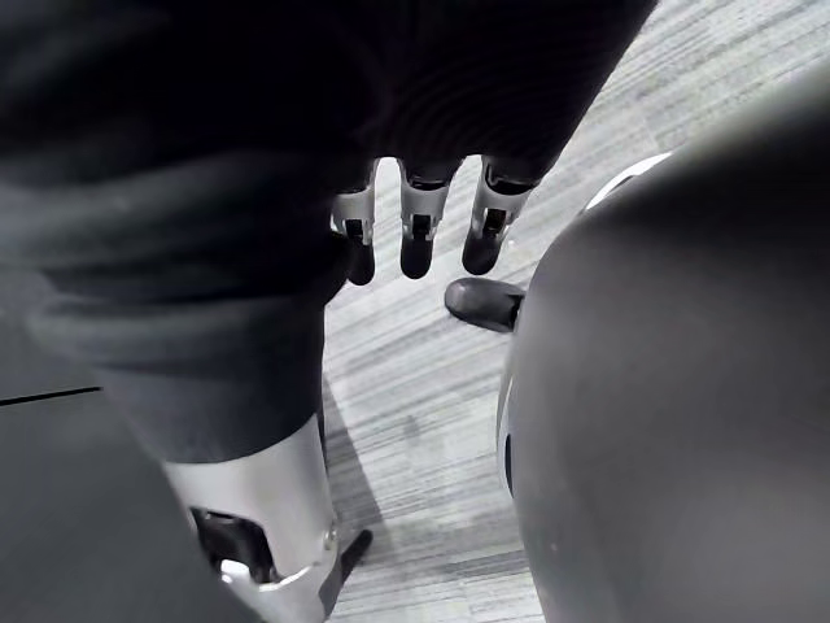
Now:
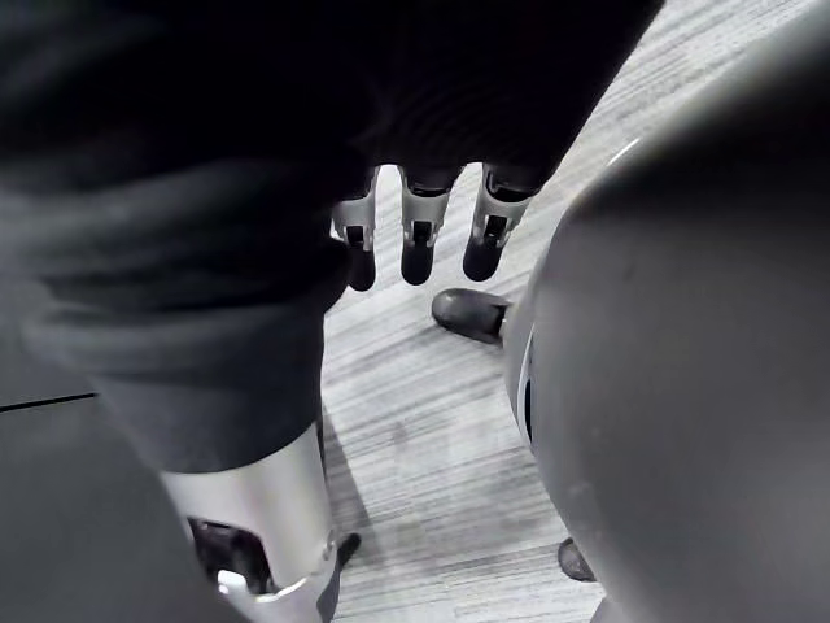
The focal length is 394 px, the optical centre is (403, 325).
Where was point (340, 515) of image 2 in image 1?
[352, 512]
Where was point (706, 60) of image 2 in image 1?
[729, 34]
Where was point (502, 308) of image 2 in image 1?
[518, 298]
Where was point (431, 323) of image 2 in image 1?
[443, 314]
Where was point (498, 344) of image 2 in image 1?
[513, 335]
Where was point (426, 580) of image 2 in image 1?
[440, 577]
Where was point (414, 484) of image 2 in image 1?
[427, 479]
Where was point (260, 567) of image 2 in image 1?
moved
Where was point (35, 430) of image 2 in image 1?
[39, 423]
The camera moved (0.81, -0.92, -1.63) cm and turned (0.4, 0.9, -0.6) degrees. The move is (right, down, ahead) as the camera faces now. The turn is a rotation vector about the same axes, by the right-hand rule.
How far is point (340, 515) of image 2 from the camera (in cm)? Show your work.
Same point in image 1: (352, 512)
Lens distortion: small
Without the rotation = (352, 512) rotated by (-0.4, -0.9, 0.6) degrees = (344, 515)
Parallax in x = 344 - 340 = 4 px, too small to triangulate
Depth ~ 70.2 cm
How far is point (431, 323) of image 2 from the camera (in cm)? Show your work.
Same point in image 1: (443, 314)
Lens distortion: small
Without the rotation = (443, 314) rotated by (-0.4, -0.9, 0.6) degrees = (437, 317)
Parallax in x = 437 - 431 = 6 px, too small to triangulate
Depth ~ 63.3 cm
